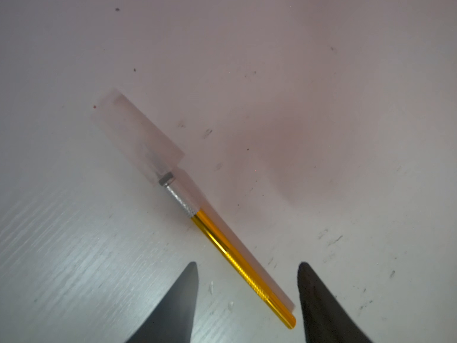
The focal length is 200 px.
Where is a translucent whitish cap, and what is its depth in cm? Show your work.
Position in the image: (154, 155)
Edge pixels: (120, 150), (150, 121)
Size in the image = sqrt((150 - 120)^2 + (150 - 121)^2) = 42 px
Real size ≈ 2.0 cm
Depth = focal length * real size / size in the image = 200 * 2.0 / 42 = 9.5 cm
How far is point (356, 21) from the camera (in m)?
0.120
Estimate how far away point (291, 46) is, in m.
0.112
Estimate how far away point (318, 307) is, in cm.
6.9
